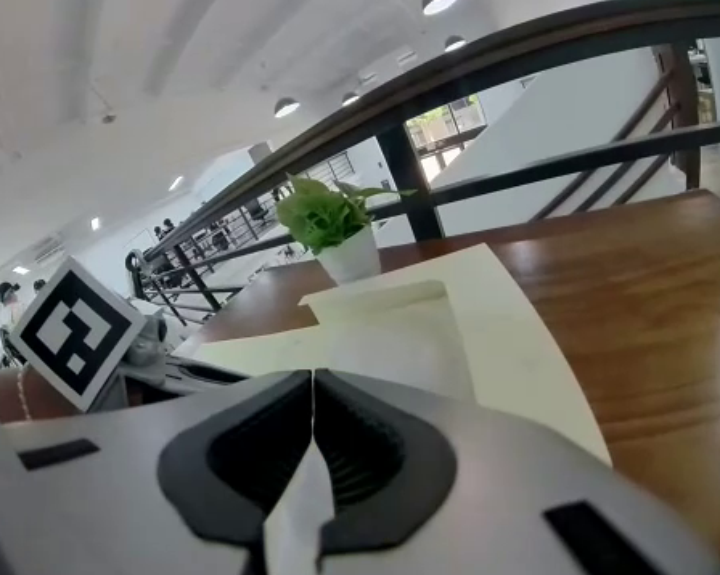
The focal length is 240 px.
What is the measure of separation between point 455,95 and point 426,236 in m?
0.280

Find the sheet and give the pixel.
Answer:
(294, 519)

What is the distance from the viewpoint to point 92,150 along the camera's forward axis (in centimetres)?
189.6

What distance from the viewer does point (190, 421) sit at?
0.190 feet

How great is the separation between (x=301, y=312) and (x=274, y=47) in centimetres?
511.4

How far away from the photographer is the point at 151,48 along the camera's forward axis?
151.0cm

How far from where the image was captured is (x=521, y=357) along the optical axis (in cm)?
14.7

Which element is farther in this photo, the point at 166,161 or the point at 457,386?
the point at 166,161

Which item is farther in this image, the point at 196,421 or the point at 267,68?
the point at 267,68

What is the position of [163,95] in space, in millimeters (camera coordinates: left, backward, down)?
(3179, -2436, -3181)

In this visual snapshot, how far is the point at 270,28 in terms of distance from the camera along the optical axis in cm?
240.4

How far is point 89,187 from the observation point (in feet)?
6.829

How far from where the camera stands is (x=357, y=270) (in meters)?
0.374

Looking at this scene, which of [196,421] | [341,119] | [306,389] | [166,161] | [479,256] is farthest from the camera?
[166,161]

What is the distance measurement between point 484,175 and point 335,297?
37.1cm

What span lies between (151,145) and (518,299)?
4.892m

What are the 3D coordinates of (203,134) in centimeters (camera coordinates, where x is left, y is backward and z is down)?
(283.1, -333.6, -283.0)

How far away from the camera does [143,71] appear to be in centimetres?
174.4
